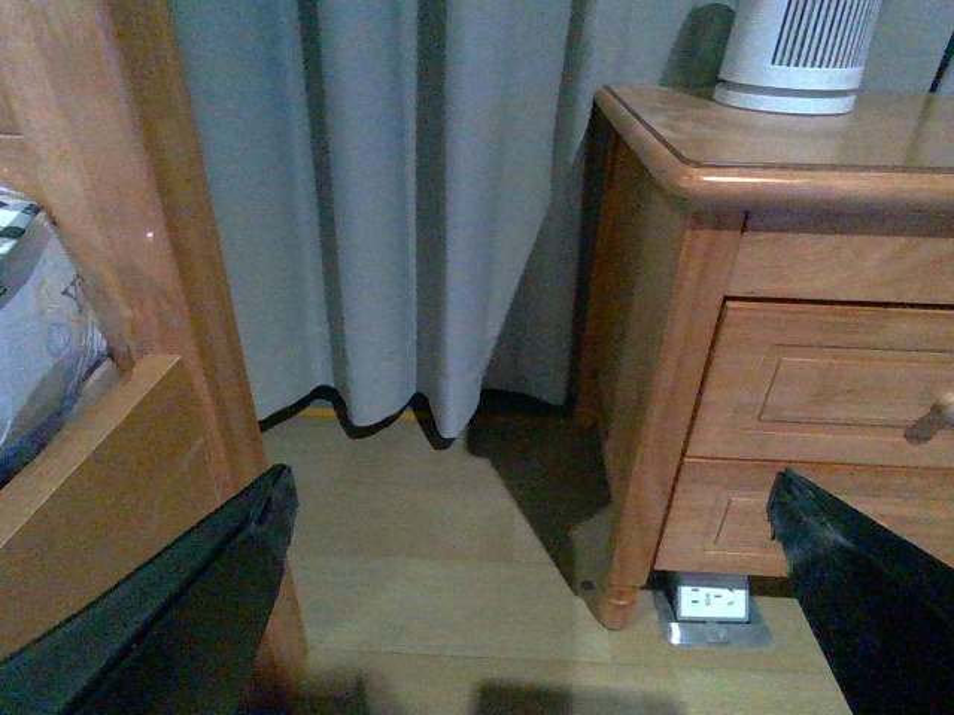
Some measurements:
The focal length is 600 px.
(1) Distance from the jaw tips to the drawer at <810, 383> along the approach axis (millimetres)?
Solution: Estimated 306 mm.
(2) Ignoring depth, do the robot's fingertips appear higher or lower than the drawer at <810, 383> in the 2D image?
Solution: The robot's fingertips are lower in the 2D image.
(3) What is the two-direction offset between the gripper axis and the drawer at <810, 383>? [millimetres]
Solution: The gripper should go 246 mm right and 167 mm down.
